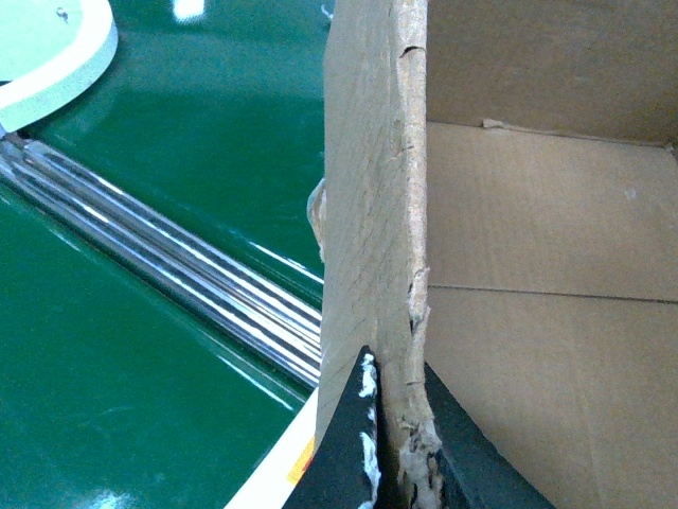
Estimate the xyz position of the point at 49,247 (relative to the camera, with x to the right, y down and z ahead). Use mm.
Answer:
(-312, -18, 442)

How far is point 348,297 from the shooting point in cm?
13.4

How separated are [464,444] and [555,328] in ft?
0.824

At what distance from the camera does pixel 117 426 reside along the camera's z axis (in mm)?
352

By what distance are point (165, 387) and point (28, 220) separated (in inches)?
10.16

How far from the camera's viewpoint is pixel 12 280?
415mm

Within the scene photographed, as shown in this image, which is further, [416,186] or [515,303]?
[515,303]

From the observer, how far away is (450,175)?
324mm

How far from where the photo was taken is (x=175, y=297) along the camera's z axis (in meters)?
0.419

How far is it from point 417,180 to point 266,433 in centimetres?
33.3

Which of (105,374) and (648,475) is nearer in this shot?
(648,475)

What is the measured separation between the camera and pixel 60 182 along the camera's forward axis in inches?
19.01

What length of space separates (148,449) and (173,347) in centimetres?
8.8

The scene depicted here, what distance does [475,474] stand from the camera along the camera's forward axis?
0.202 ft

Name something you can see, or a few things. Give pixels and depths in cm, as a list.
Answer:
- green conveyor belt (138,425): 35.3 cm

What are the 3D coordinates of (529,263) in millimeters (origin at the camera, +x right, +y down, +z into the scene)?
(131, -1, 309)

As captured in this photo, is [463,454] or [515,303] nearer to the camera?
[463,454]

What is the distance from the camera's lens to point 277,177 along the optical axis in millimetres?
502
